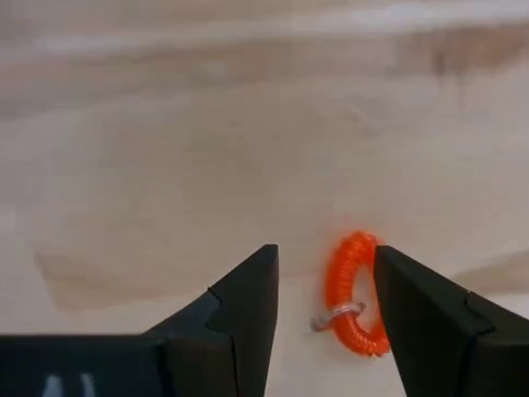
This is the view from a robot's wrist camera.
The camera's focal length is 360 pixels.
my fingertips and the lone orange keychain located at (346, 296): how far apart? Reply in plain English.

Straight-line range from the fingertips to the lone orange keychain located at (346, 296): 5.7cm.

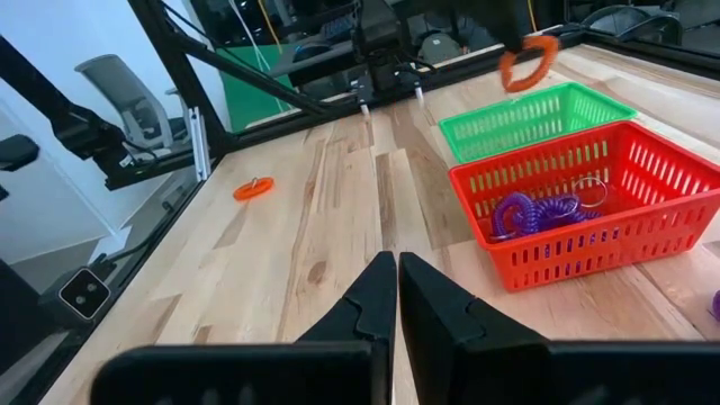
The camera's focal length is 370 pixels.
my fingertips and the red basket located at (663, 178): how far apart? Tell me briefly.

Straight-line range from the fingertips to the red basket: 26.4cm.

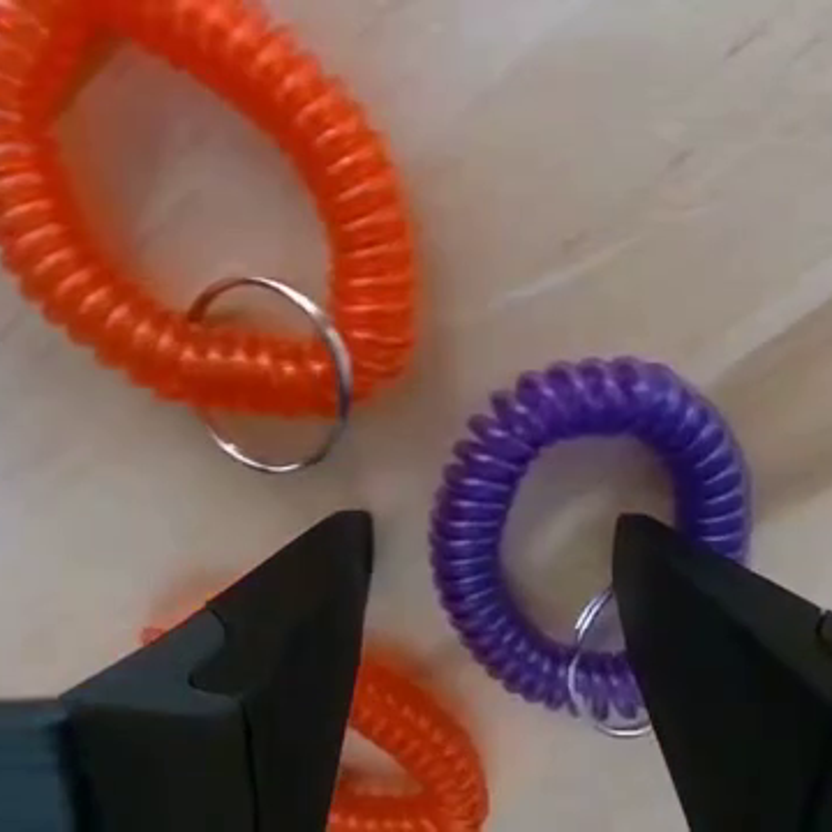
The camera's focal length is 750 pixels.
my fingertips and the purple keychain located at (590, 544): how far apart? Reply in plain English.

Straight-line range from the fingertips to the purple keychain located at (590, 544): 1.3cm.

